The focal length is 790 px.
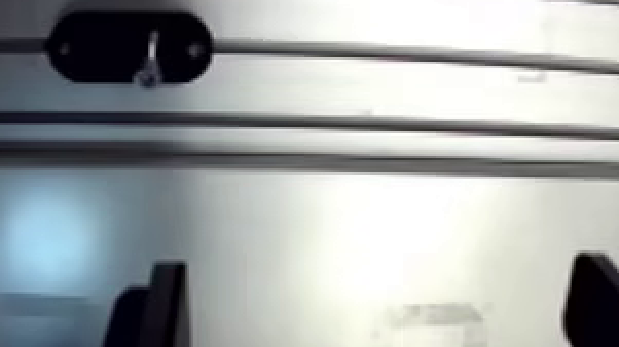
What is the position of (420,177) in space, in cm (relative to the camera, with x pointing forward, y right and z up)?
(54.2, 7.6, -0.3)

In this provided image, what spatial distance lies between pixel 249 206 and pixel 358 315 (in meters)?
0.124

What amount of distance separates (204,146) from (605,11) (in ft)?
0.958

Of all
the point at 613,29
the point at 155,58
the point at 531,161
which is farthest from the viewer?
the point at 531,161

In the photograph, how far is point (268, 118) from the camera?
52.5cm

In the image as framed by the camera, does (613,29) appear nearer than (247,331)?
Yes

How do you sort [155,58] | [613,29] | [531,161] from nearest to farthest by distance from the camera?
1. [155,58]
2. [613,29]
3. [531,161]

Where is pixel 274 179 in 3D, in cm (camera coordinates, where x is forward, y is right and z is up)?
(53.2, -2.4, -0.4)

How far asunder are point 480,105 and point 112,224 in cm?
26.6

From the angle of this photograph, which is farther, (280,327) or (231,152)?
(280,327)

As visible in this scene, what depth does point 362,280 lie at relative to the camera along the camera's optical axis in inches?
22.59

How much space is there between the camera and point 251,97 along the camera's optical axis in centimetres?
51.5

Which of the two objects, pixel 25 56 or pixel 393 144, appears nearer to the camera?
pixel 25 56

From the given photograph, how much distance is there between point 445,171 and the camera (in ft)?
1.784

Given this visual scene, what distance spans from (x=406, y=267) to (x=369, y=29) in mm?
178

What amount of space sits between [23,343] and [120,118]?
0.200 metres

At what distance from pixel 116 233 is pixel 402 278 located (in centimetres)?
20.9

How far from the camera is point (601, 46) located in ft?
1.712

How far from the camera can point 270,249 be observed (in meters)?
0.555

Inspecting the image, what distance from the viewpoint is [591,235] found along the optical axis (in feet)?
1.892

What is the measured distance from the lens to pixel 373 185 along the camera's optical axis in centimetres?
54.1

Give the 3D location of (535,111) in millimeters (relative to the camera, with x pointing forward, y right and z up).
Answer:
(538, 159, 43)

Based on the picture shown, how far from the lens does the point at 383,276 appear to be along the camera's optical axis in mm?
573
